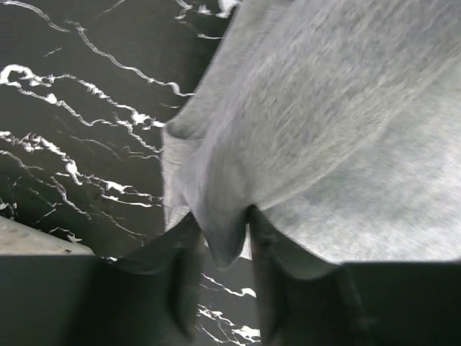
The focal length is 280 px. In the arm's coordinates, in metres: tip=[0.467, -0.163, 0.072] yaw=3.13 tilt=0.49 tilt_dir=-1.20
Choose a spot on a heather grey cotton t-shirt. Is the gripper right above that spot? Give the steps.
Heather grey cotton t-shirt: pixel (324, 130)
Where the gripper would land: (227, 212)
Gap right in the picture ≈ 0.042 m
Gap up in the picture ≈ 0.047 m
Picture right, in the arm's axes = (cos(yaw), sin(yaw)) = (cos(3.13), sin(3.13)) = (-1.000, 0.012)
Picture up, in the arm's axes = (-sin(yaw), cos(yaw)) = (-0.012, -1.000)
Move = gap right · picture right + gap up · picture up = 0.042 · (-1.000, 0.012) + 0.047 · (-0.012, -1.000) = (-0.043, -0.046) m
Goal = tip + move = (0.467, -0.163) + (-0.043, -0.046) = (0.424, -0.209) m
Distance to move = √((-0.043)² + (-0.046)²) = 0.063 m
Lined up (within 0.02 m)? 0.063 ≥ 0.02, so no
